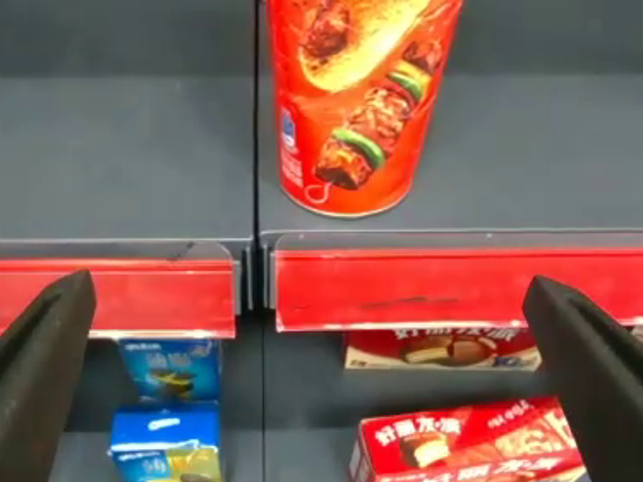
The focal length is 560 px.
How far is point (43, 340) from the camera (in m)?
0.097
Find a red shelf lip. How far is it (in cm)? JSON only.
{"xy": [465, 287], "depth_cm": 25.6}
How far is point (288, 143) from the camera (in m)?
0.243
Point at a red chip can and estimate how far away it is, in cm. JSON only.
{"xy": [354, 95], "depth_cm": 21.7}
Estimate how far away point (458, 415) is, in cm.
50.8
